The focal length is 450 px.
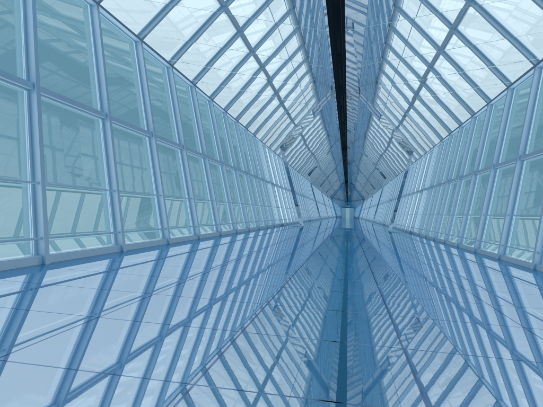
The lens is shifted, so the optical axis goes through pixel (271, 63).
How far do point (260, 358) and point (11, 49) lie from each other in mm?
52122

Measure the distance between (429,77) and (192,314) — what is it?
867 centimetres

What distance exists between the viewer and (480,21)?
765 centimetres

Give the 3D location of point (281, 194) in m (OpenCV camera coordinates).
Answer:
(0.58, 7.31, 25.11)

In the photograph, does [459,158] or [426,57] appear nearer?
[426,57]

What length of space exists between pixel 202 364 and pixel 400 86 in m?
9.52

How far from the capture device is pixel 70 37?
4556 cm

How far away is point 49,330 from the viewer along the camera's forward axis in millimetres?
2711

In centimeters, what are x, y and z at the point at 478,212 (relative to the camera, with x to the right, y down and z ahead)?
(1103, 793, 2397)

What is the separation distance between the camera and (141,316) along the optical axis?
125 inches

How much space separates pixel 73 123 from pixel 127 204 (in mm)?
12061

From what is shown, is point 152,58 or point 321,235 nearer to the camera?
point 321,235

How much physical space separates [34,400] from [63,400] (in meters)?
0.11

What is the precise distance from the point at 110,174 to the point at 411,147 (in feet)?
59.8

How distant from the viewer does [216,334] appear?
283 cm

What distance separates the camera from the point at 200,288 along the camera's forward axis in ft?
14.3

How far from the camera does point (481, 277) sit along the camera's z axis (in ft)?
21.2

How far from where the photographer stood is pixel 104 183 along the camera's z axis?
34.7 meters

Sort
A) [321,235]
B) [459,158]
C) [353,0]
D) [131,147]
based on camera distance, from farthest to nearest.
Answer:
[131,147], [459,158], [321,235], [353,0]

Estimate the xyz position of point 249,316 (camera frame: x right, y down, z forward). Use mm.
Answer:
(-163, 1880, 3335)

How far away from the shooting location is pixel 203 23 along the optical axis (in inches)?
330

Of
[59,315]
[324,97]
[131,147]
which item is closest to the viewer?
[59,315]

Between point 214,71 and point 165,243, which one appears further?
point 214,71
